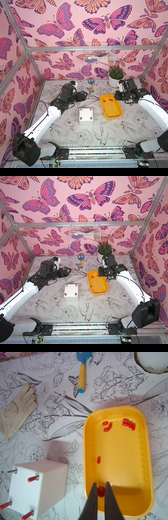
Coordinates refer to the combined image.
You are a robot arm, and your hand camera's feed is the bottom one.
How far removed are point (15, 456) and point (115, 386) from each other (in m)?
0.509

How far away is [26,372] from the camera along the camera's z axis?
51.2 cm

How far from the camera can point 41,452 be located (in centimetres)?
42.1

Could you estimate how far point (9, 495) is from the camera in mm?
306

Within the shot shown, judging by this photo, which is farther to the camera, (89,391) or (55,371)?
(55,371)

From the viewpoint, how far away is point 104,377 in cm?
32.7

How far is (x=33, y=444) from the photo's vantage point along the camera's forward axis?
0.444 m

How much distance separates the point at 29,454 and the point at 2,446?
0.180m

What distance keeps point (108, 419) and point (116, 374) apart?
0.150m

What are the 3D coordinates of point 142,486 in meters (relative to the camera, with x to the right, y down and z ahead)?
(0.160, 0.130, 0.239)

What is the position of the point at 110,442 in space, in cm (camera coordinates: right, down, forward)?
(8.5, 2.0, 29.4)

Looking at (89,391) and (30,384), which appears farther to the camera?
(30,384)

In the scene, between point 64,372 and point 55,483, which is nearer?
point 55,483

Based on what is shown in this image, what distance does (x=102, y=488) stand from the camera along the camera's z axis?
9.4 centimetres

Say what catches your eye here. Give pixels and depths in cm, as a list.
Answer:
- cream glove (16, 410): 49.8 cm
- yellow tray (121, 446): 27.8 cm

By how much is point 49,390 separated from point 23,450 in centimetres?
26.5

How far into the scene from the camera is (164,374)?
23.1 cm

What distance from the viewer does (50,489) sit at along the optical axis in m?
0.290
